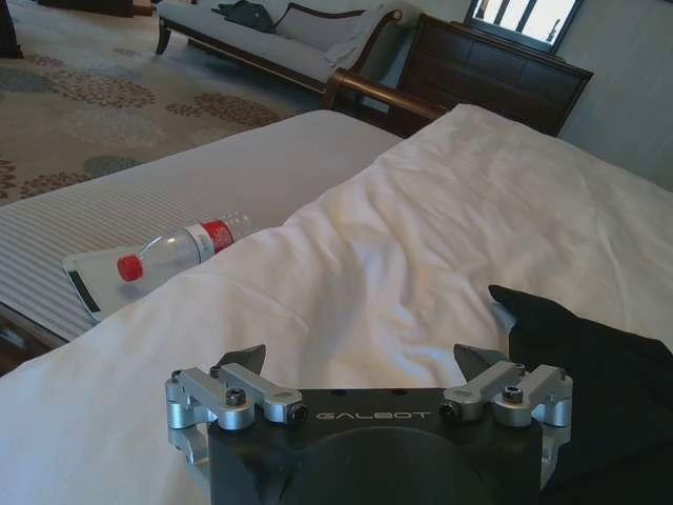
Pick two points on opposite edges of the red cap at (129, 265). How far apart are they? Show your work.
True span ≈ 3.1 cm
Endpoints: (126, 256), (134, 279)
Span in pixels = √((134 - 126)² + (279 - 256)²) = 24 px
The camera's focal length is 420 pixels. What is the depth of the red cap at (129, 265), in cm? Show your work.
Depth = focal length · true span / span in pixels = 420 · 3.1 / 24 = 54.2 cm
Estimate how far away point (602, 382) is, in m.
0.32
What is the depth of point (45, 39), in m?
2.60
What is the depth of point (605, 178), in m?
1.11
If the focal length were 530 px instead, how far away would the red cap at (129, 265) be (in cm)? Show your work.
Depth = focal length · true span / span in pixels = 530 · 3.1 / 24 = 68.5 cm
